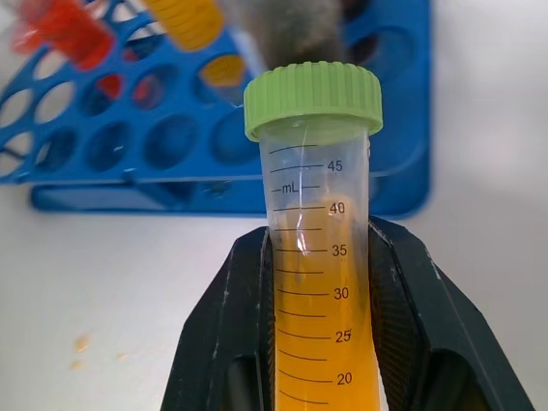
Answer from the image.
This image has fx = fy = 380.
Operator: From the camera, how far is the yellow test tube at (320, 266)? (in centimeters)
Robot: That's 8.5 cm.
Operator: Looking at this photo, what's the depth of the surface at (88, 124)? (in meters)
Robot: Its depth is about 0.194 m.
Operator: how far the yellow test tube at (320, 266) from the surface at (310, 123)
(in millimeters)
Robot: Looks like 32 mm.
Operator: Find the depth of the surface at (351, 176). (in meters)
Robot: Roughly 0.087 m from the viewpoint.
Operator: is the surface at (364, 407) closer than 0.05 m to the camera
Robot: nope
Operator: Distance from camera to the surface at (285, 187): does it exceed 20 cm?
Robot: nope
